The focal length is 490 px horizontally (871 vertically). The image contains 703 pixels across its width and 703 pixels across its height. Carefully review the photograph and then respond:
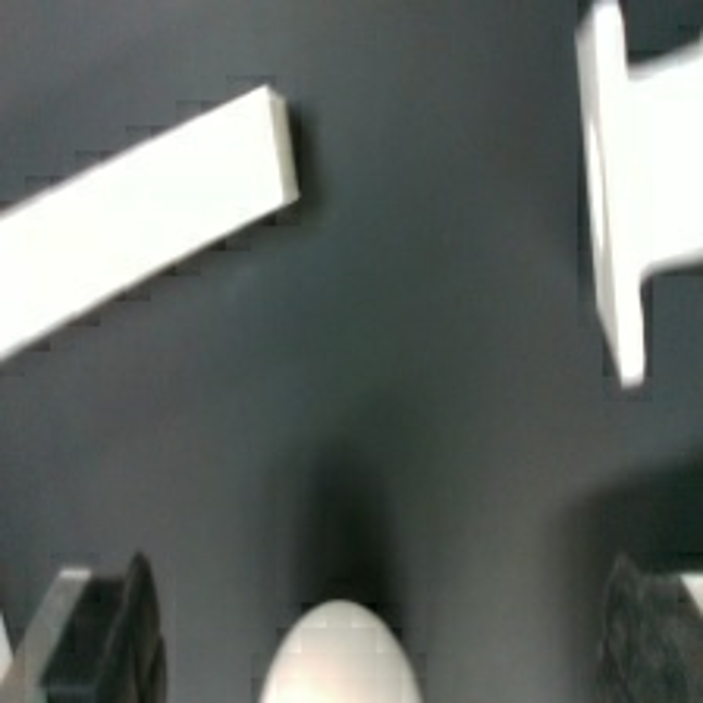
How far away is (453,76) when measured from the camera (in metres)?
0.177

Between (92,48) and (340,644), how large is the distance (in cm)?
15.1

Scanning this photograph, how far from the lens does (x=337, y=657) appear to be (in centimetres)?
16.7

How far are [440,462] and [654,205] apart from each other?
0.290 ft

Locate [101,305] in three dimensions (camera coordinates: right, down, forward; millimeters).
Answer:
(-99, -9, 194)

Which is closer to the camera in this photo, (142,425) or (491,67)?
(491,67)

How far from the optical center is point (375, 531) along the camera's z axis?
19.7 cm

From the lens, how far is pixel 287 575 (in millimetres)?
202

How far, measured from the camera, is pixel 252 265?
189mm

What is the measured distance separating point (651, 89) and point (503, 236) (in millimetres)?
55

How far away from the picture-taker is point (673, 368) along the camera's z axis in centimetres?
18.4

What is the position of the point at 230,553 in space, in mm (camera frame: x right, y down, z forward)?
(-51, 48, 202)

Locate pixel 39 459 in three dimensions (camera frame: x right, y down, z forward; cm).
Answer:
(-12.9, 2.6, 20.2)

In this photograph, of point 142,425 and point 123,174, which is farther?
point 142,425

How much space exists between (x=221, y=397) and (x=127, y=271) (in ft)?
0.154

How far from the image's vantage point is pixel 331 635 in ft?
0.564

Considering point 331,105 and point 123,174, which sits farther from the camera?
point 331,105

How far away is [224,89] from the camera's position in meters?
0.182

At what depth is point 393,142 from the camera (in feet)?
0.594

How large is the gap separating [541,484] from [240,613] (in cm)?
12.4

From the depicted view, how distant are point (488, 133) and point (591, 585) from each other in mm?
107
